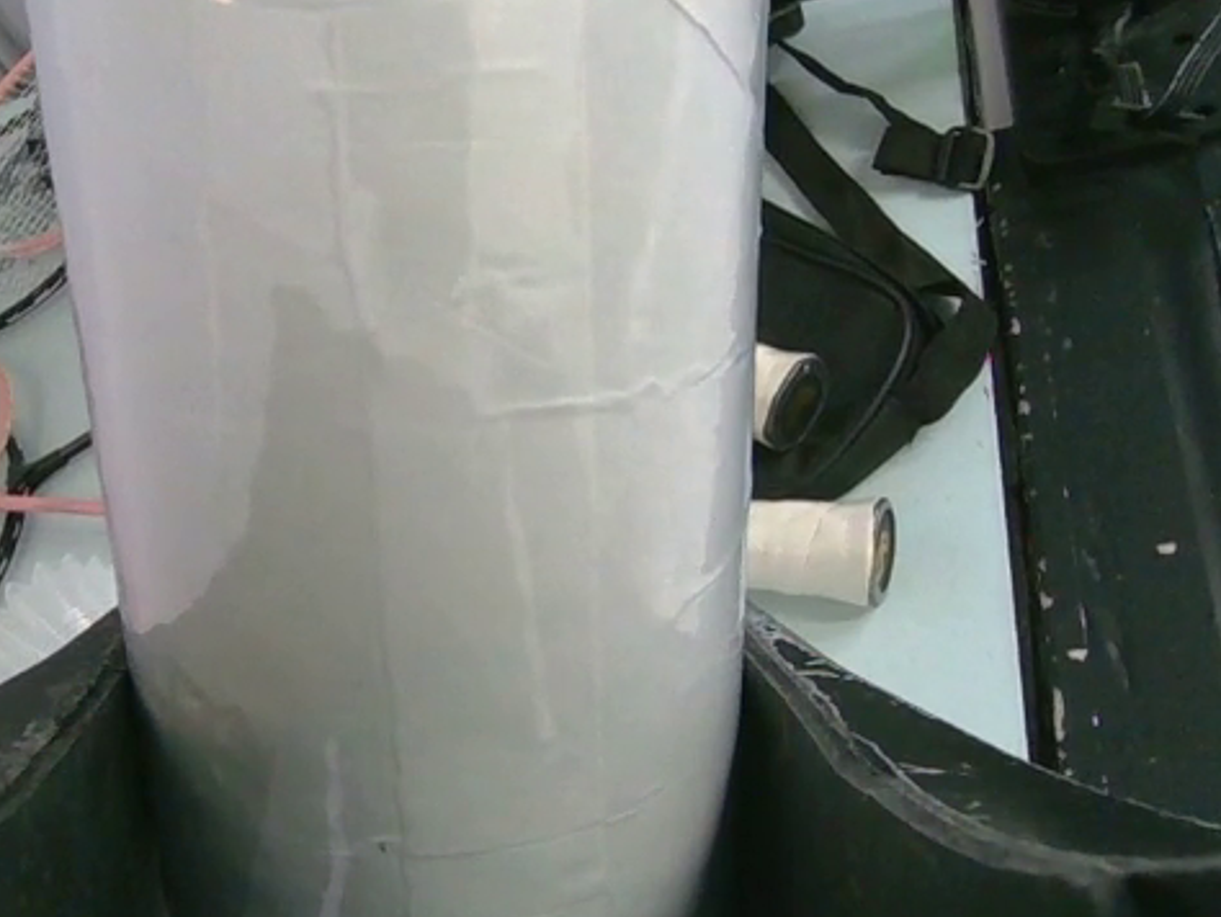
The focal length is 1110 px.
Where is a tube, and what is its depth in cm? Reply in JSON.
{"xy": [403, 52], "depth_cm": 7.1}
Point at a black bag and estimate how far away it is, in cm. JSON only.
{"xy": [866, 305], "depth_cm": 36.6}
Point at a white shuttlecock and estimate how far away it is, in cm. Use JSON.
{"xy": [47, 606], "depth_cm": 47.8}
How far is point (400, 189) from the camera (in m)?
0.073
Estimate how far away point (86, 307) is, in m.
0.088
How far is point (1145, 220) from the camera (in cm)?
35.5
